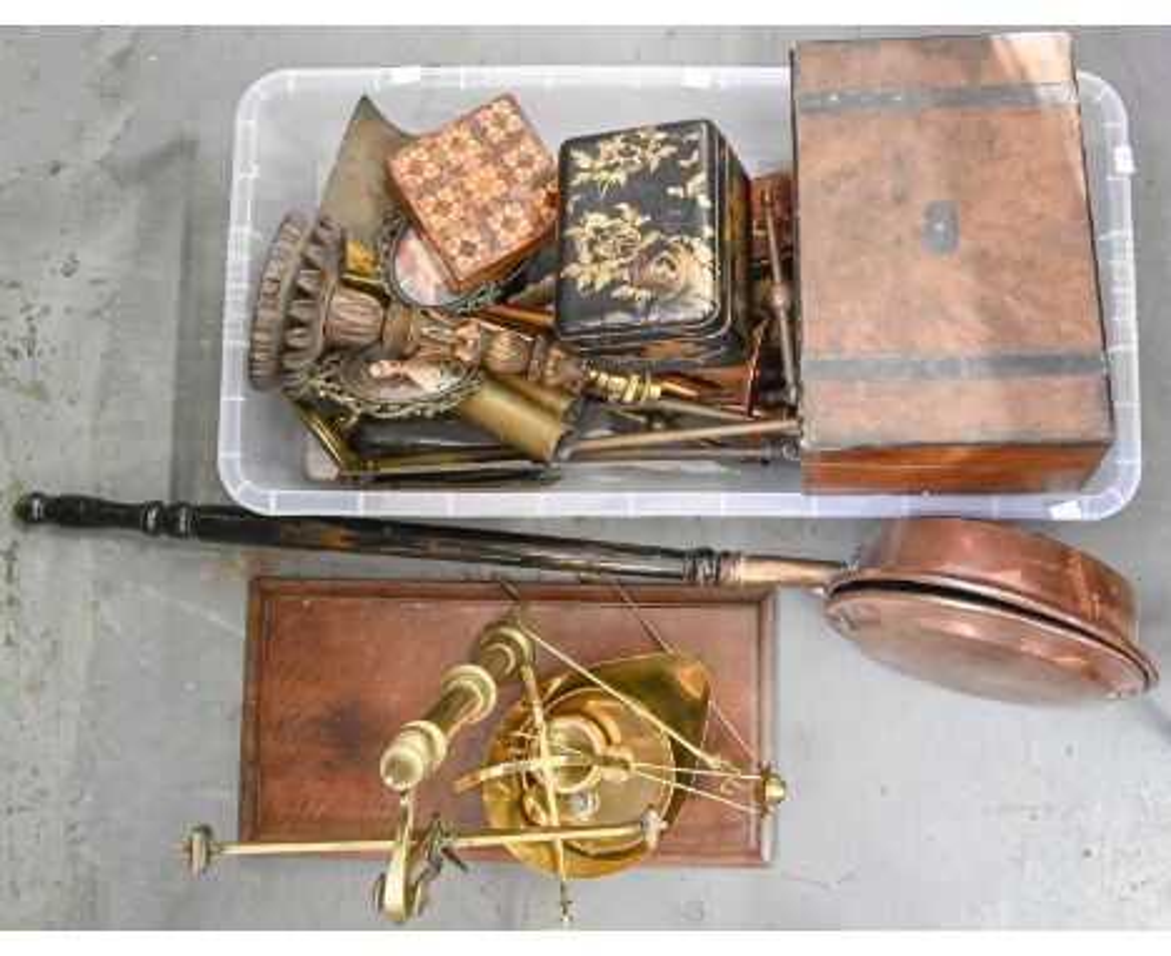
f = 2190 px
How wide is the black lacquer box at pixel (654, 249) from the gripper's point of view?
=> 0.16 meters
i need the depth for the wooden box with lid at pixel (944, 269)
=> 1.74 meters
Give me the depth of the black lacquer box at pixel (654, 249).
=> 1.78 meters
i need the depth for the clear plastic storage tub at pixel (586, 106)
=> 1.97 meters
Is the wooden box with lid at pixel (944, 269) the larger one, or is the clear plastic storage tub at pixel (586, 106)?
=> The clear plastic storage tub
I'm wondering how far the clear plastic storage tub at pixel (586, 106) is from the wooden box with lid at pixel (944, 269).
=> 0.40 meters
